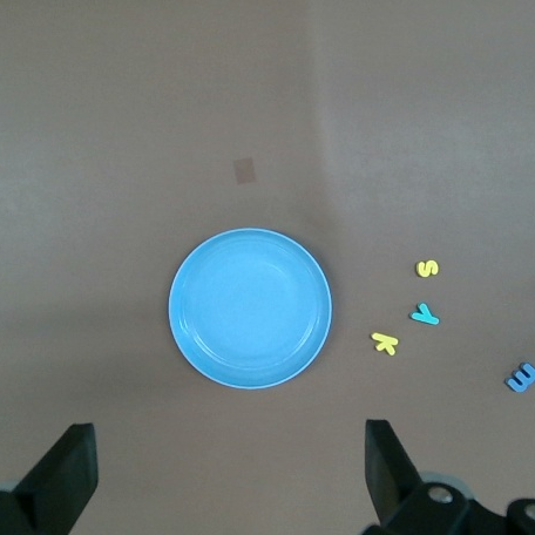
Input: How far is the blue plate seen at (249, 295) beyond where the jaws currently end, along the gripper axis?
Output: About 40.3 cm along the axis.
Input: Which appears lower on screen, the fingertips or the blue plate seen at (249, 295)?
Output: In the photo, the fingertips appear lower than the blue plate seen at (249, 295).
